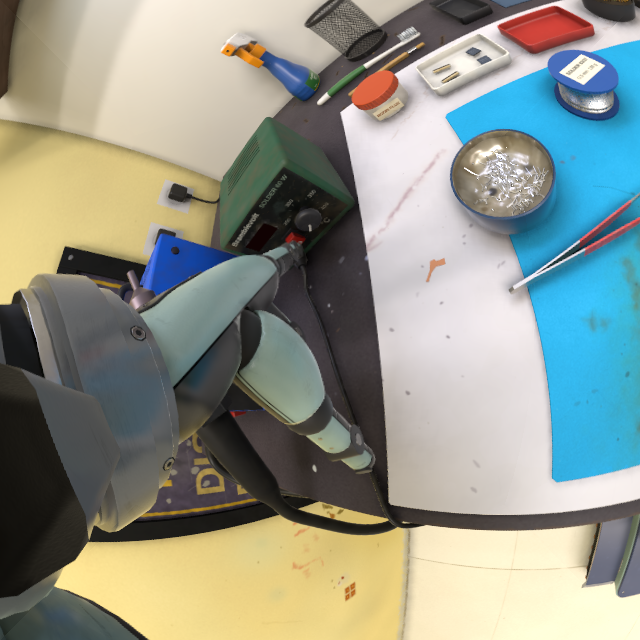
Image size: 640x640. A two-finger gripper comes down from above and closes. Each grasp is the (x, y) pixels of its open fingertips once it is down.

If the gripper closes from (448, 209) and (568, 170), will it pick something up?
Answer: Yes

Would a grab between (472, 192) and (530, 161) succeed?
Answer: No

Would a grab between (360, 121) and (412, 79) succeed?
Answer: Yes

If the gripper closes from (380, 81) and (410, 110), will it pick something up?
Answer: Yes

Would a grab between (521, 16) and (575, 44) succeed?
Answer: Yes

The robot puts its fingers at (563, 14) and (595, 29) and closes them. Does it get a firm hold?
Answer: No

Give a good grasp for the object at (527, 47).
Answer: [[563, 25], [593, 17]]

